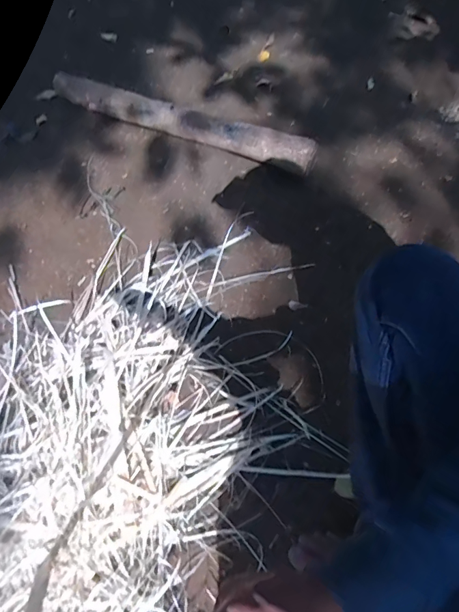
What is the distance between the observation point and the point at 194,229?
100.8cm

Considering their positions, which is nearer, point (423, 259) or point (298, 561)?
point (423, 259)

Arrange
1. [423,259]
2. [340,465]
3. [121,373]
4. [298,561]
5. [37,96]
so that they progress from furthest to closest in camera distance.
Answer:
[37,96] > [121,373] > [340,465] > [298,561] > [423,259]

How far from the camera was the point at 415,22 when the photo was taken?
1719 millimetres

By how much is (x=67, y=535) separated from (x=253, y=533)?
0.900 feet

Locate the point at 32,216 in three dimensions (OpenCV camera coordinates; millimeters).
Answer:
(-503, -229, 1070)

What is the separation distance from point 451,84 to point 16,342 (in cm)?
146.6

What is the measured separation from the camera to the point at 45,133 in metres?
1.35

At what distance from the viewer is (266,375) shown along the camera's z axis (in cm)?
78.6

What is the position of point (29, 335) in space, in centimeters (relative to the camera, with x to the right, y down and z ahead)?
(-39.8, 5.9, 83.4)

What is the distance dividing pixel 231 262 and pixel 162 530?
544mm

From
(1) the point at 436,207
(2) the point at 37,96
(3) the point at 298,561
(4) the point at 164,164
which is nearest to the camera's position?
(3) the point at 298,561

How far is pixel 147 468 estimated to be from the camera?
0.67 m

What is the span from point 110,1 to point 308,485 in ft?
7.00

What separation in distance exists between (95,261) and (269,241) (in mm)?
411

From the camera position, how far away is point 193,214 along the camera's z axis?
103.1 cm

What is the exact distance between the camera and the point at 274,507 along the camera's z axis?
2.113 ft

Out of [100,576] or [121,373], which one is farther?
[121,373]

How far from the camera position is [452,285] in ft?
1.47

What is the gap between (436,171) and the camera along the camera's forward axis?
112.4 centimetres

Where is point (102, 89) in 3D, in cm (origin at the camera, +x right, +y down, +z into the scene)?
(-39.0, -66.3, 128.1)

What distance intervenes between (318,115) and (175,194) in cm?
59.1

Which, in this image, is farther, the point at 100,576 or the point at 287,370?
the point at 287,370
